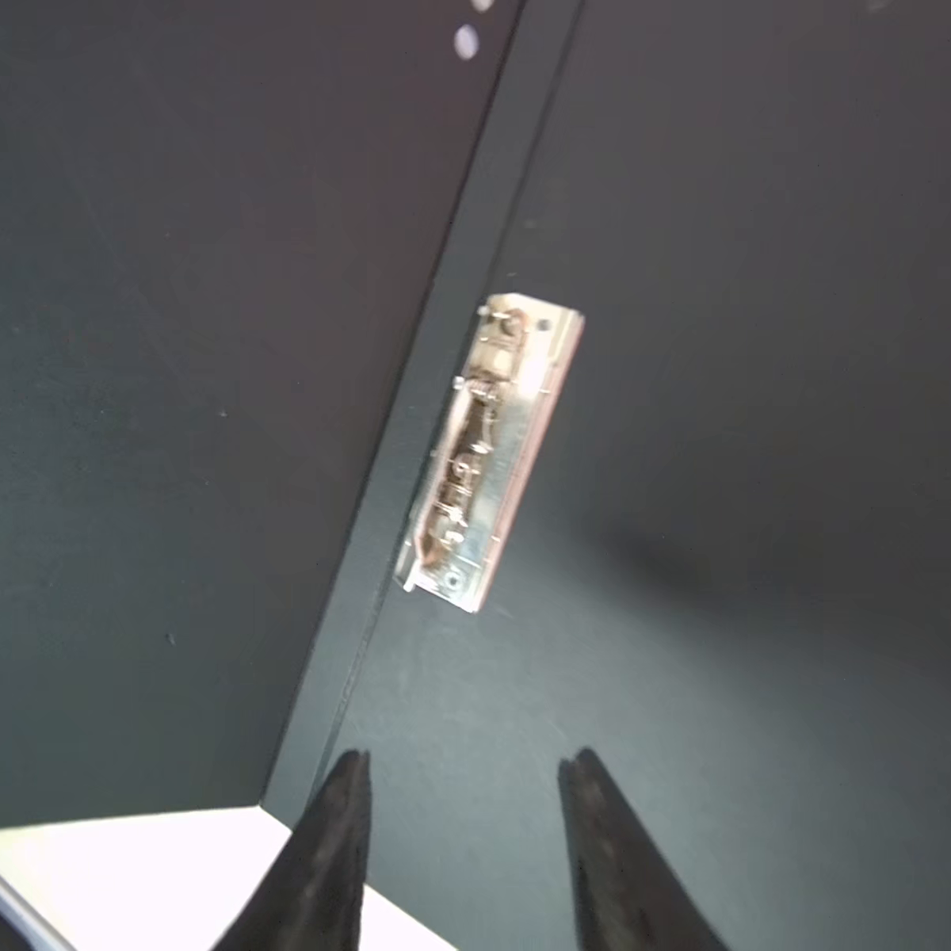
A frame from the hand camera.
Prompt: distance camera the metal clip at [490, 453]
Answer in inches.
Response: 6.9 inches from the camera.

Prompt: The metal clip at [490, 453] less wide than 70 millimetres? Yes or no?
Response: Yes.

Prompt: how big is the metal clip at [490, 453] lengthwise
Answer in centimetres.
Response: 9.8 centimetres end to end.

